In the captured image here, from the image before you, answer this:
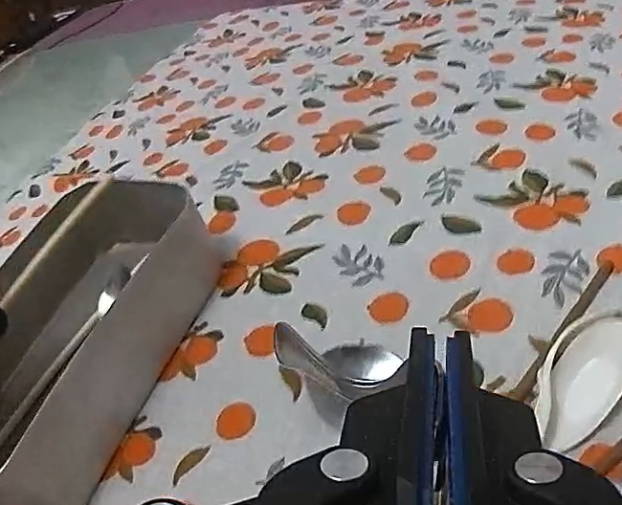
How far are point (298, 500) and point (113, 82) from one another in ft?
2.387

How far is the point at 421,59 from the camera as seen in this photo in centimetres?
49.5

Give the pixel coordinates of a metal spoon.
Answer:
[362, 363]

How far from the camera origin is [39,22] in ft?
5.787

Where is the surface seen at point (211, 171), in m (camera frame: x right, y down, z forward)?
(-0.079, -0.061, 0.454)

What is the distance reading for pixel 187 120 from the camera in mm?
544

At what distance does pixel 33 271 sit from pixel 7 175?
312mm

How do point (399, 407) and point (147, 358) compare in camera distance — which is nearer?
point (399, 407)

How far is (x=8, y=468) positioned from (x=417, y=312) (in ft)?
0.691

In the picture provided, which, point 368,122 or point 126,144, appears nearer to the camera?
point 368,122

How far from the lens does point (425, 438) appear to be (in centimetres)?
9.1

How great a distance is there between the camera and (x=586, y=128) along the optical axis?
13.93 inches

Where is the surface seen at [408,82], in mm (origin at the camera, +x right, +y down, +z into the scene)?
(78, -141, 471)

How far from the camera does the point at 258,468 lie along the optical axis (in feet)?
0.822

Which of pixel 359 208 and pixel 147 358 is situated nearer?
pixel 147 358

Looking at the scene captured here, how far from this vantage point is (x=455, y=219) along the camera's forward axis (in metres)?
0.327

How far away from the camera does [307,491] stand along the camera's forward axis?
78 mm

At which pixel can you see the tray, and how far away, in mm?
[108, 383], 275 mm

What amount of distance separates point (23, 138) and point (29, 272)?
402 millimetres
